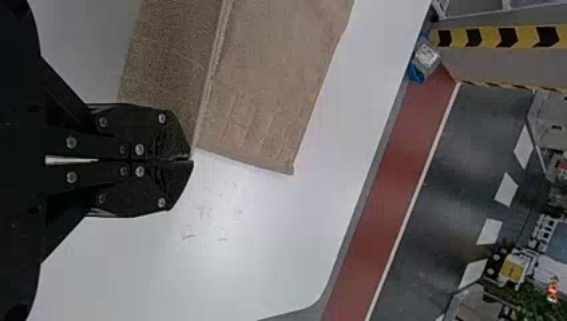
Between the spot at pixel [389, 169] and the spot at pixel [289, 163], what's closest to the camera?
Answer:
The spot at pixel [289, 163].
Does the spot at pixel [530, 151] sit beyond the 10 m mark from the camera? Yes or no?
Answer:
No.
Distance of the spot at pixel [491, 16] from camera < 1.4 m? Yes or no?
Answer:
No.
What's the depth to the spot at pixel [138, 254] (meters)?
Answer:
~0.29 m.
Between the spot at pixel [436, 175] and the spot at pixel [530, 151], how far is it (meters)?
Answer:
~5.42 m.
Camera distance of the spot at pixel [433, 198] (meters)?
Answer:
~3.28 m.
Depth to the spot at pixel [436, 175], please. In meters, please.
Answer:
~3.12 m.
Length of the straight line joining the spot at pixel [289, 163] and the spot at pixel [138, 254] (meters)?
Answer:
~0.21 m.
